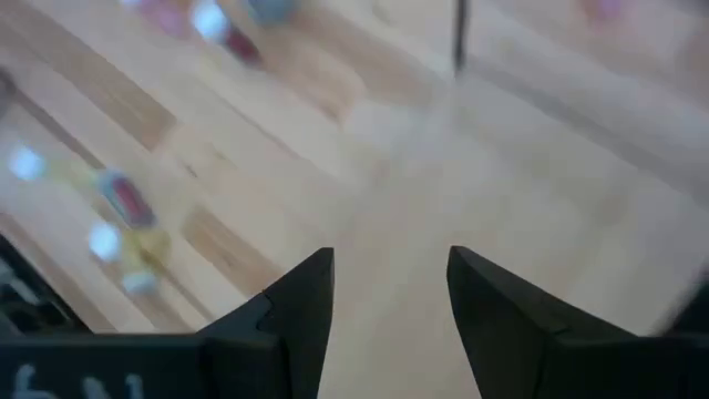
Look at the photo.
| estimated 3D distance, the shelf at pixel 500,176 to point 619,110 | 4 in |
| the shelf at pixel 500,176 depth (from camera) | 10 in |
| estimated 3D distance, point 504,100 to point 72,88 | 18 in |
| point 235,108 depth value | 14 in |
